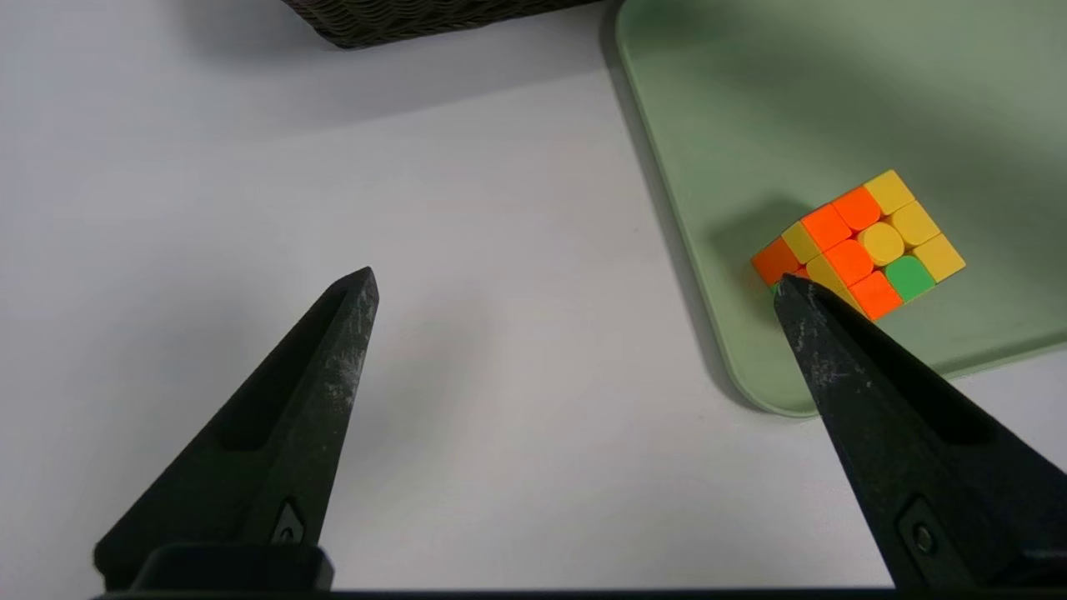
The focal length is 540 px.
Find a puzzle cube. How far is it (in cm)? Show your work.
Location: (869, 247)
Edge pixels: (821, 207), (889, 311)
Size in the image = sqrt((889 - 821)^2 + (311 - 207)^2) = 124 px
Physical size: about 5.4 cm
Distance = focal length * physical size / size in the image = 540 * 5.4 / 124 = 23.5 cm
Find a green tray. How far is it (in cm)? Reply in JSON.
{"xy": [805, 94], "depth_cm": 32.1}
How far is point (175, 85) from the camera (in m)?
0.320
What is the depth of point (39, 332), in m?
0.282
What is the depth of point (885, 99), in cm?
32.1
